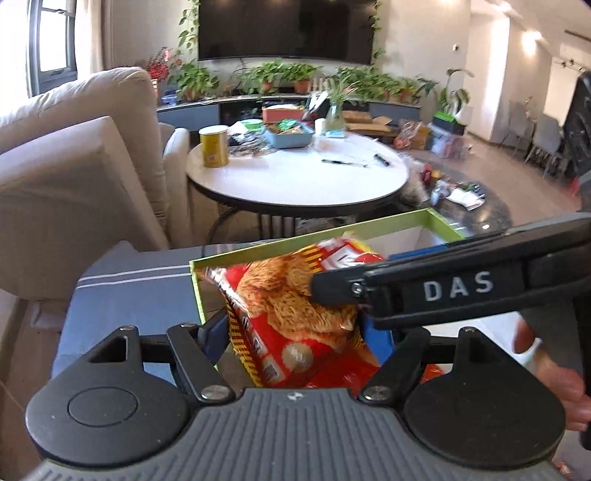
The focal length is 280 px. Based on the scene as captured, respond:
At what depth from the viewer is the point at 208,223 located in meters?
1.195

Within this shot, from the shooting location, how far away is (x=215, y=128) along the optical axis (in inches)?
29.19

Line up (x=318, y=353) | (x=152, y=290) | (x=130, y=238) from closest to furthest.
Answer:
(x=318, y=353) < (x=152, y=290) < (x=130, y=238)

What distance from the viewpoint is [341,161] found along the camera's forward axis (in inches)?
33.70

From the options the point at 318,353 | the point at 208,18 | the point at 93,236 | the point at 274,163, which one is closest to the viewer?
the point at 318,353

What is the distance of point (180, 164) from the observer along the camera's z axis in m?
0.698

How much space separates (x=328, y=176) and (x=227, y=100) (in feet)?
5.225

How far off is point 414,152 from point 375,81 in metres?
0.761

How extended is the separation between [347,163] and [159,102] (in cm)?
180.3

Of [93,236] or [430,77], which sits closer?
[93,236]

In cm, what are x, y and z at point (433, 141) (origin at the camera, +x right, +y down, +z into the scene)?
(135.4, -103.8, 233.7)

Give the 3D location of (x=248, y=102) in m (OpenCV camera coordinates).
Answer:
(-0.373, -1.153, 1.971)

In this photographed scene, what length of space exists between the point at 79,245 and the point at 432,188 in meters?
1.037

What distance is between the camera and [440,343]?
85 millimetres

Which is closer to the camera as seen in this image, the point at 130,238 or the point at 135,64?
the point at 130,238

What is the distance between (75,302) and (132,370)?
10.97 inches

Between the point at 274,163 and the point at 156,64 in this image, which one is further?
the point at 156,64

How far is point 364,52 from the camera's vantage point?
2075 millimetres

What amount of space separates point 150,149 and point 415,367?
0.497 meters

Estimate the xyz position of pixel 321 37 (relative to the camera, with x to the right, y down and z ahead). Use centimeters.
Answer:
(22.3, -183.2, 190.0)

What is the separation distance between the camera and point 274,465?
39 mm

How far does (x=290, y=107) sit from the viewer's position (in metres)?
1.061

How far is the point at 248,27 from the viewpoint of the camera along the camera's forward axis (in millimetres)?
1699
